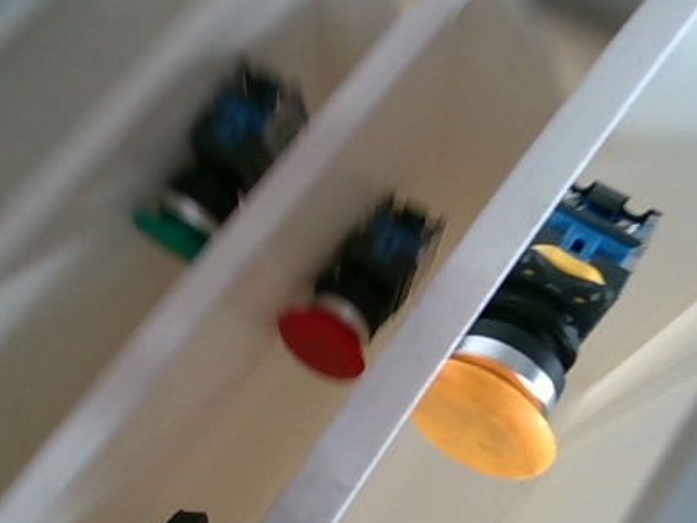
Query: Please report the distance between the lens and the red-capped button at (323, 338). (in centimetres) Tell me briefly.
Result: I'd say 23.8 centimetres.
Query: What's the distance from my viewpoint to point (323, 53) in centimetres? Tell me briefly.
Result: Around 29.0 centimetres.
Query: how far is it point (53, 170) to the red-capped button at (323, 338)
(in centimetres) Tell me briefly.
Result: ~10.5 centimetres
